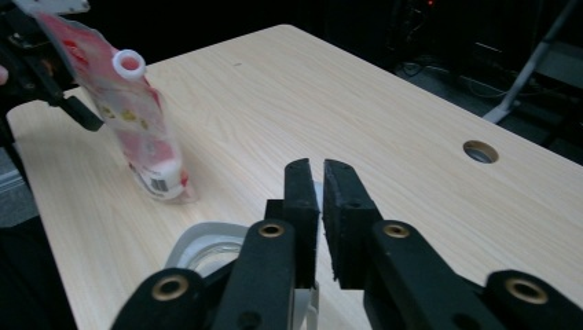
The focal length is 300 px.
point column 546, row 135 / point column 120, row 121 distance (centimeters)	181.0
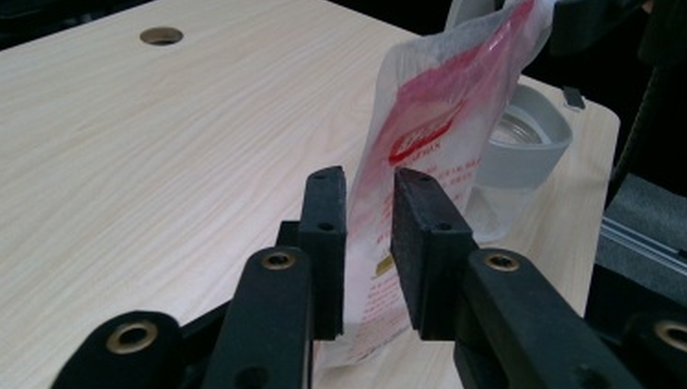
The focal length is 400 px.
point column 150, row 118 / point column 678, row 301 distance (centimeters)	141.9
